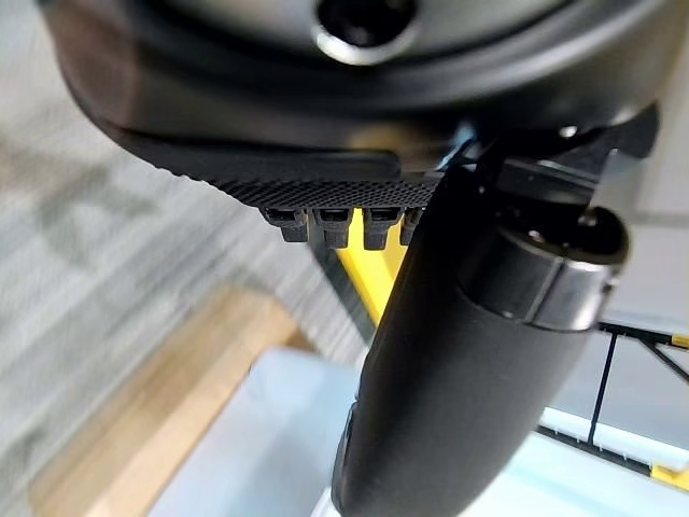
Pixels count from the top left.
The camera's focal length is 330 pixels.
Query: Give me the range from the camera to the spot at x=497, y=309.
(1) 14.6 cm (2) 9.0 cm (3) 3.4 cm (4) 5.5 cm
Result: (4) 5.5 cm
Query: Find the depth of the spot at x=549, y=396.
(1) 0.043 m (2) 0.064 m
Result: (2) 0.064 m
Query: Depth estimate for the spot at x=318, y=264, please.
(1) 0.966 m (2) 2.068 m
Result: (1) 0.966 m
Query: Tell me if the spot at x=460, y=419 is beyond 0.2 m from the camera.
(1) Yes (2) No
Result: (2) No
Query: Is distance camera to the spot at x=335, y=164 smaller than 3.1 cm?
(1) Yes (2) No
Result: (2) No
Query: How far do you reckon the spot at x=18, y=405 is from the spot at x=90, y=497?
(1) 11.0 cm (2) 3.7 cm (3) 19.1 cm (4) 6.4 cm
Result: (3) 19.1 cm
